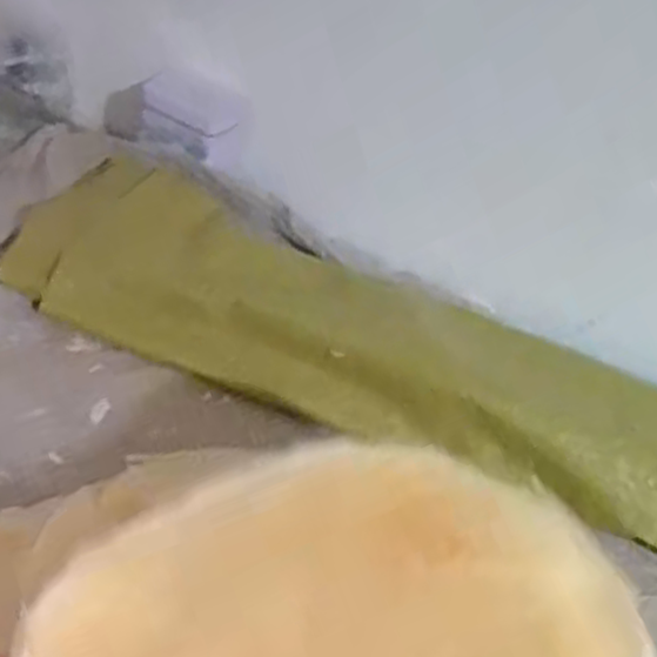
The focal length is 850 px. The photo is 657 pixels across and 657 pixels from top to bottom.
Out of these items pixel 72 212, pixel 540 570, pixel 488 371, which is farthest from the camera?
pixel 72 212

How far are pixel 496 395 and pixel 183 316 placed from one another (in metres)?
0.325

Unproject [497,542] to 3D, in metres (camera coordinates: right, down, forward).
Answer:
(0.102, 0.134, 0.535)

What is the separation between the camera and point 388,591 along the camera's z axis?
1.751ft

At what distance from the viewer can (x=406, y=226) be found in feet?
4.646

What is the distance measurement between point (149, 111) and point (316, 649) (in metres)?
0.777

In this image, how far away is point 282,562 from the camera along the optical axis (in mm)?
552

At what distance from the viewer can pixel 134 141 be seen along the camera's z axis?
1080 mm

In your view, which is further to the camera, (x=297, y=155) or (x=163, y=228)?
(x=297, y=155)

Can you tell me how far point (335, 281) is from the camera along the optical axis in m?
0.944

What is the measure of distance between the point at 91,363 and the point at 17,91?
1.577 feet

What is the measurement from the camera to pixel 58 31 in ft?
4.018

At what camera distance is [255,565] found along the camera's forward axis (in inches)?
21.71

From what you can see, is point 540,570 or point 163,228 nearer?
point 540,570

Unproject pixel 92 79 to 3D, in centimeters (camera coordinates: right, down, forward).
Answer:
(-35.2, -36.3, 127.0)

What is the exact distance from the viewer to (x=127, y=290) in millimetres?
918

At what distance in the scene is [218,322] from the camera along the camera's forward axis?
891 mm

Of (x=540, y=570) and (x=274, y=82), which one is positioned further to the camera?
(x=274, y=82)

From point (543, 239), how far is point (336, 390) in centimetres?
66.3

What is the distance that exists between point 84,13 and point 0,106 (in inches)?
6.81

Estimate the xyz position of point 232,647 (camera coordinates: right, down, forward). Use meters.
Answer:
(-0.060, 0.202, 0.515)

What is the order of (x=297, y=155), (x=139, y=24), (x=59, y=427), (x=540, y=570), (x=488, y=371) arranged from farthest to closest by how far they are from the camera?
(x=297, y=155) > (x=139, y=24) > (x=488, y=371) > (x=59, y=427) > (x=540, y=570)

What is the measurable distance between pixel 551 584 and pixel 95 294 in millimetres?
585
